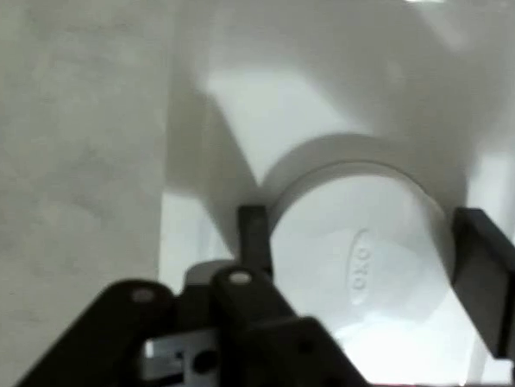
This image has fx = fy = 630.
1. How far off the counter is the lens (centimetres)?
40.0
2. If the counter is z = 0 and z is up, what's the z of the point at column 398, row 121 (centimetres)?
24.7
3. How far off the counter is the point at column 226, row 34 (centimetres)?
24.9
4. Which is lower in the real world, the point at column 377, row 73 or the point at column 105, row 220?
point at column 105, row 220
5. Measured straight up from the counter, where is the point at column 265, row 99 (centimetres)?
25.0
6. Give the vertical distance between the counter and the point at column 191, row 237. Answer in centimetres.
25.7
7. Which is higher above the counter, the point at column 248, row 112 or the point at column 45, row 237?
point at column 248, row 112
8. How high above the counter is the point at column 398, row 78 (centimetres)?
24.6
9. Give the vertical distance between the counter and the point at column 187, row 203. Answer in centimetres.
25.6
